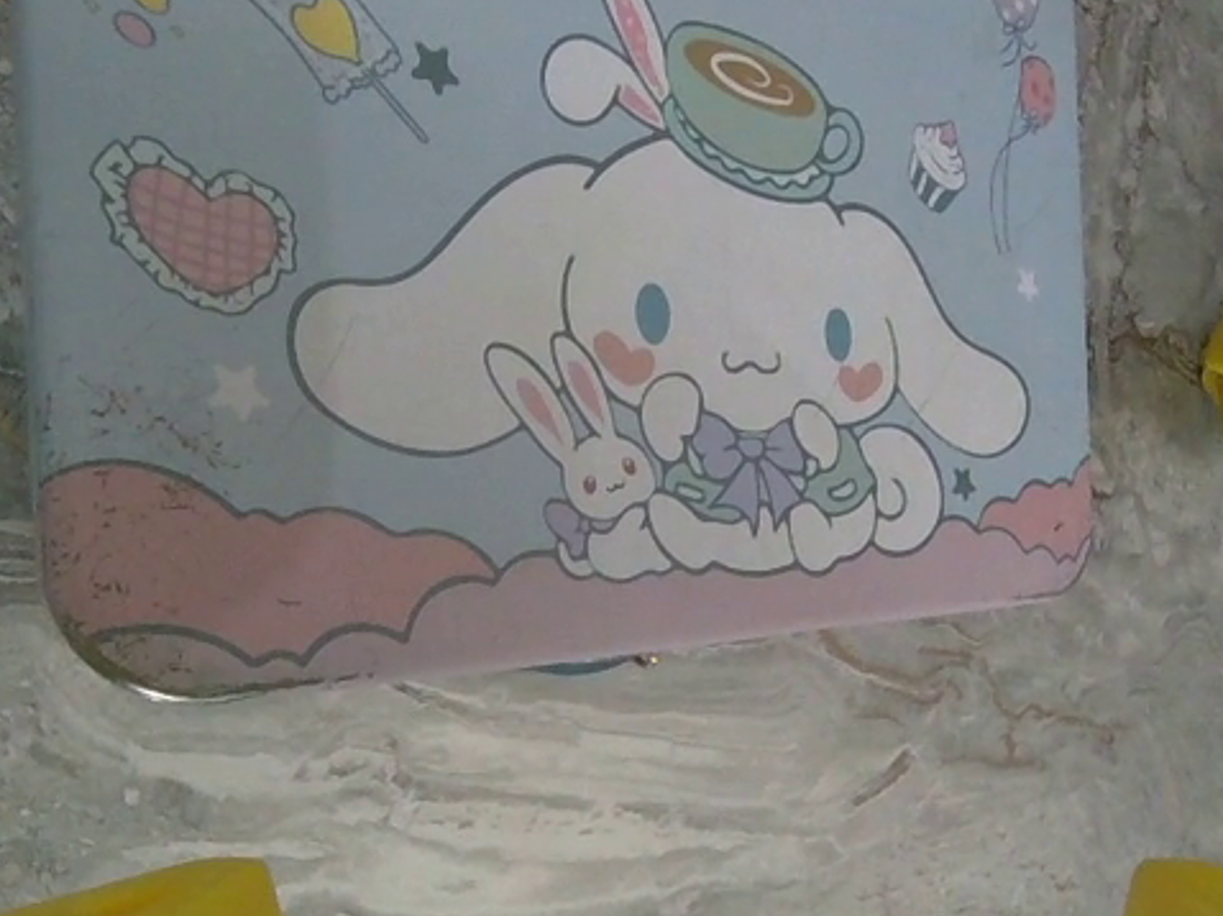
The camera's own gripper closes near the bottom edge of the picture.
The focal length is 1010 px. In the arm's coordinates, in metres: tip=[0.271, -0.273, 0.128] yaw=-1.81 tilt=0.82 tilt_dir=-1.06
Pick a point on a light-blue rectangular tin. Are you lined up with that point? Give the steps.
Light-blue rectangular tin: pixel (543, 310)
Going straight down, the gripper lands at: (306, 763)
Error right in the picture ≈ 0.004 m
Error up in the picture ≈ 0.067 m
Picture right, in the arm's axes = (cos(yaw), sin(yaw)) = (cos(-1.81), sin(-1.81)) = (-0.237, -0.972)
Picture up, in the arm's axes = (-sin(yaw), cos(yaw)) = (0.972, -0.237)
Move = error right × picture right + error up × picture up = 0.004 × (-0.237, -0.972) + 0.067 × (0.972, -0.237) = (0.064, -0.020) m
Goal = tip + move = (0.271, -0.273) + (0.064, -0.020) = (0.335, -0.293) m
Length of the move = √(0.064² + (-0.020)²) = 0.067 m
Lined up (within 0.02 m)? 0.067 ≥ 0.02, so no
